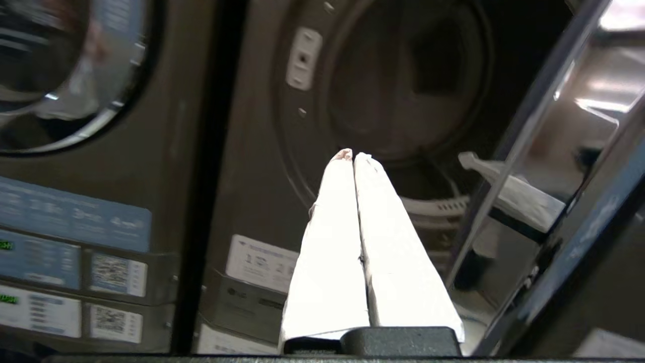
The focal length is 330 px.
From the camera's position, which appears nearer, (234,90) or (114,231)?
(234,90)

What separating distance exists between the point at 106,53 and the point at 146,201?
23.0 cm

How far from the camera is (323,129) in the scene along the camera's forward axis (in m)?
0.485

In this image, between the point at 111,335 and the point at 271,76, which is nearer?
the point at 271,76

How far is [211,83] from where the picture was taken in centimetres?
46.2

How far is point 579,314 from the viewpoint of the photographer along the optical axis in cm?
60.2

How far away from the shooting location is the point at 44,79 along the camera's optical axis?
45.2cm

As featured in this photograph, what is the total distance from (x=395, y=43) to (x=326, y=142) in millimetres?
164

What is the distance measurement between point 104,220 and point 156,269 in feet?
0.427

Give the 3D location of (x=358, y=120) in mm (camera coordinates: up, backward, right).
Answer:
(95, -482, 52)

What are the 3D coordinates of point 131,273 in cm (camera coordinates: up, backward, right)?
(-16.0, -60.2, -34.9)

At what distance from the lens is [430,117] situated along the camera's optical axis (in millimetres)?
481

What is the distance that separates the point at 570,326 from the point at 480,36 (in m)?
0.558

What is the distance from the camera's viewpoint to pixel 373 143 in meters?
0.498

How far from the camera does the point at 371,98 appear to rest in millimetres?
467

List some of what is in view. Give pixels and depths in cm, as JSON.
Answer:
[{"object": "dryer", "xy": [403, 85], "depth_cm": 46.0}]

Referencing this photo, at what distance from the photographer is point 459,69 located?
45.1cm

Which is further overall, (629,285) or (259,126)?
(629,285)
